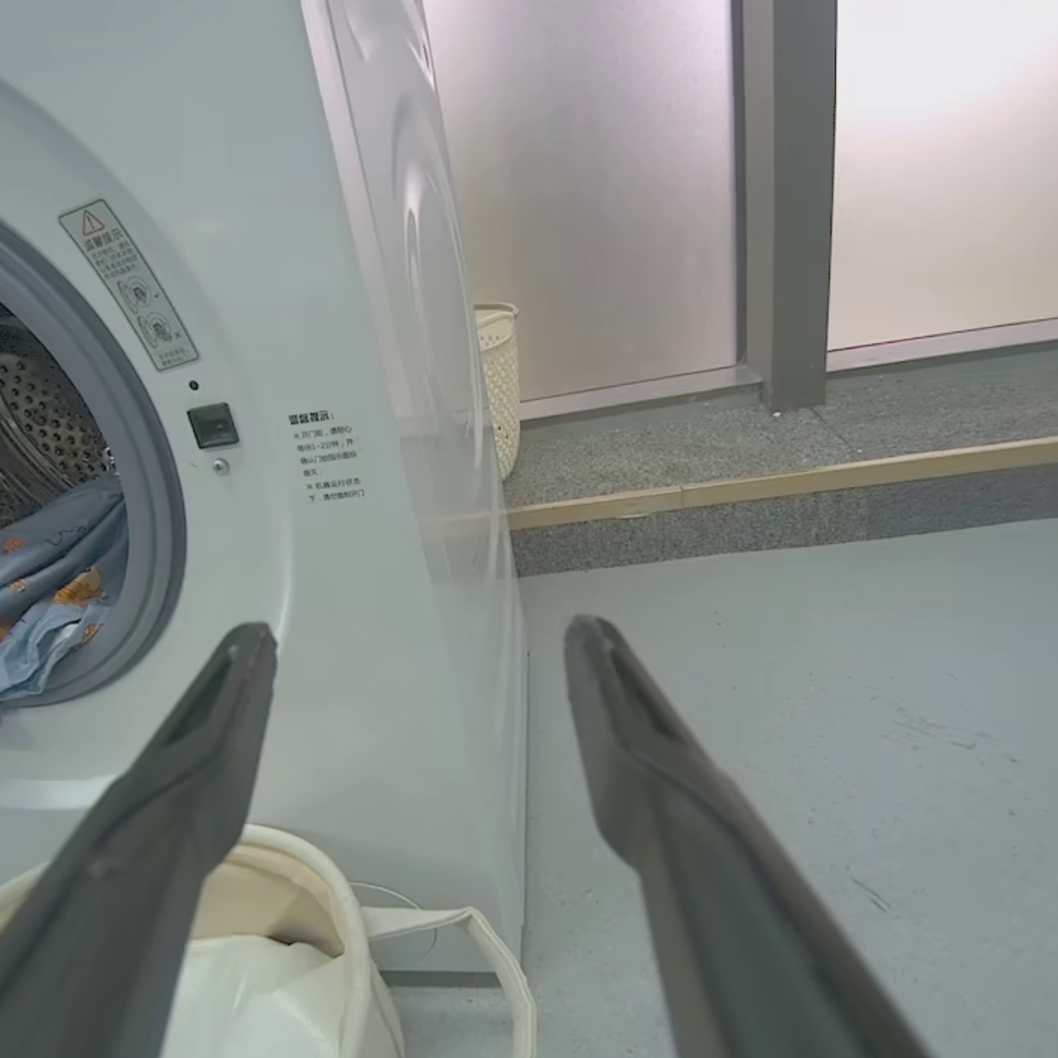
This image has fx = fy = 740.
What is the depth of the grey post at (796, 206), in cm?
107.9
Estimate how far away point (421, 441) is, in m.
0.41
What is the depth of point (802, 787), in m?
0.70
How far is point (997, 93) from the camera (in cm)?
100.6
